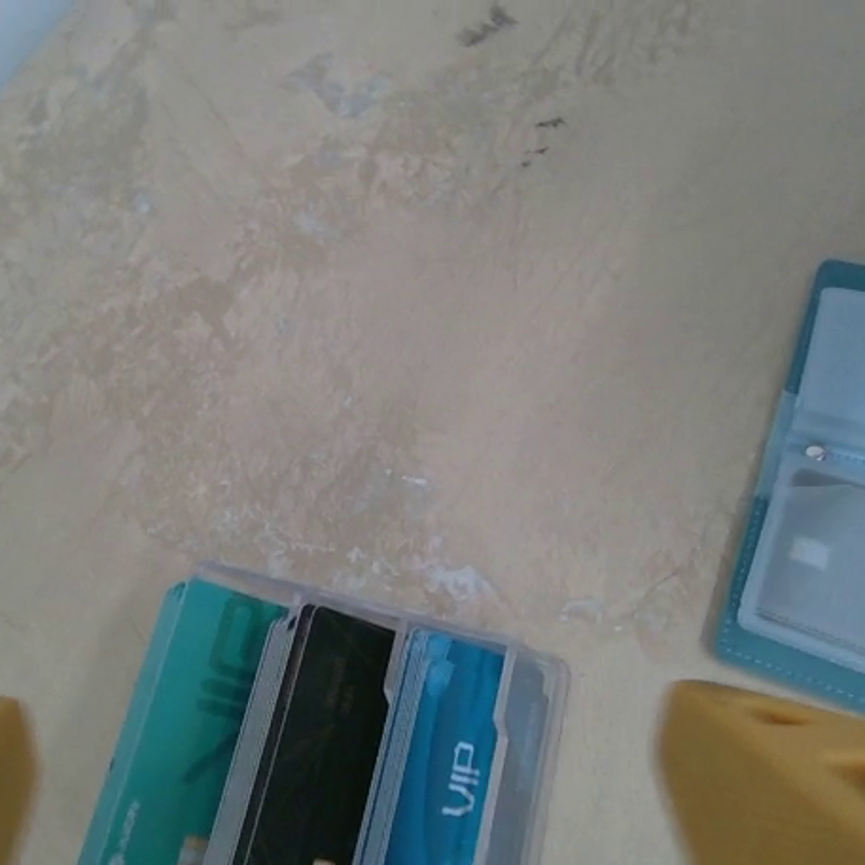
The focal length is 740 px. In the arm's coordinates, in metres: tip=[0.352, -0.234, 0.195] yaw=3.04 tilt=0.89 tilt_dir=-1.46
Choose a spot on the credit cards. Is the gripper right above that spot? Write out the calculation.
Credit cards: pixel (301, 758)
Spot straight below the gripper: (455, 748)
Error right in the picture ≈ -0.042 m
Error up in the picture ≈ -0.002 m
Picture right, in the arm's axes = (cos(yaw), sin(yaw)) = (cos(3.04), sin(3.04)) = (-0.995, 0.101)
Picture up, in the arm's axes = (-sin(yaw), cos(yaw)) = (-0.101, -0.995)
Move = error right * picture right + error up * picture up = -0.042 * (-0.995, 0.101) + (-0.002) * (-0.101, -0.995) = (0.042, -0.002) m
Goal = tip + move = (0.352, -0.234) + (0.042, -0.002) = (0.394, -0.236) m
Distance to move = sqrt(0.042^2 + (-0.002)^2) = 0.042 m
Lined up (within 0.02 m)? 0.042 >= 0.02, so no
